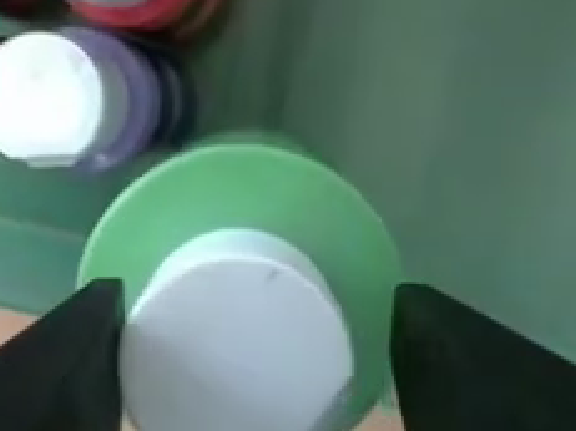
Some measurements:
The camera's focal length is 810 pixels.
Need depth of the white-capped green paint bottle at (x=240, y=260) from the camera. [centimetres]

I'd estimate 9.3 centimeters.

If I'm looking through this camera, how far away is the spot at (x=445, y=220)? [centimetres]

About 25.5 centimeters from the camera.

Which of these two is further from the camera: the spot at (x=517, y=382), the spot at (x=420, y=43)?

The spot at (x=420, y=43) sits farther back.

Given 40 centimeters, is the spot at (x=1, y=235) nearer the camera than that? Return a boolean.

true

